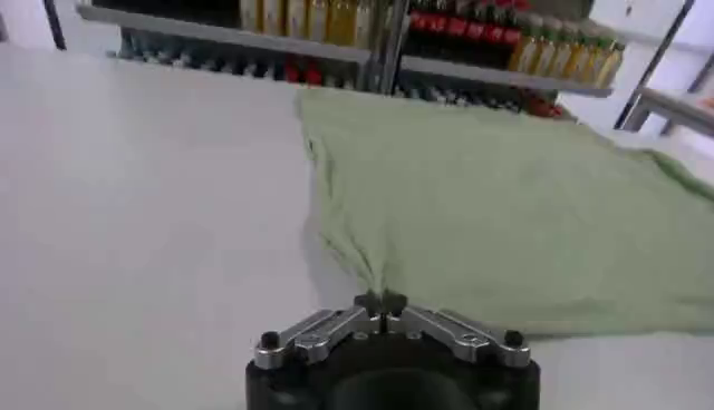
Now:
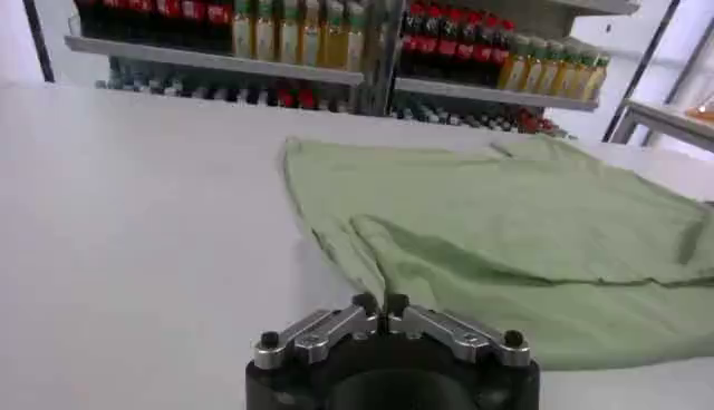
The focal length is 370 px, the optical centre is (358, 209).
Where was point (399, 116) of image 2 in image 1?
[407, 95]
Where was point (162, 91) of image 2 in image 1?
[171, 63]
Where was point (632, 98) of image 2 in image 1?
[647, 85]
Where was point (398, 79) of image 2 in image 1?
[405, 58]
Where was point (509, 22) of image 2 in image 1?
[521, 2]
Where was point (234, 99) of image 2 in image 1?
[242, 73]
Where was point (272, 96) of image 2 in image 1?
[279, 71]
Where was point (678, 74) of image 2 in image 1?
[705, 60]
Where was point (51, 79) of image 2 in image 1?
[63, 47]
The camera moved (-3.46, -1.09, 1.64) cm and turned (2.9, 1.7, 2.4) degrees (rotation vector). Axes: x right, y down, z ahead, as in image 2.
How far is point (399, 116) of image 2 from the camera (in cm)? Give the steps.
In image 1: (407, 95)
Lens distortion: small
Without the rotation = (407, 95) rotated by (-2.9, -1.7, -2.4) degrees = (391, 114)
Shift in x = 391 - 399 = -8 px, too small to triangulate
Estimated depth ≈ 149.3 cm
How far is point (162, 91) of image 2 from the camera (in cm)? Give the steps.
In image 1: (171, 63)
Lens distortion: small
Without the rotation = (171, 63) rotated by (-2.9, -1.7, -2.4) degrees = (155, 90)
Shift in x = 155 - 162 = -7 px, too small to triangulate
Estimated depth ≈ 119.1 cm
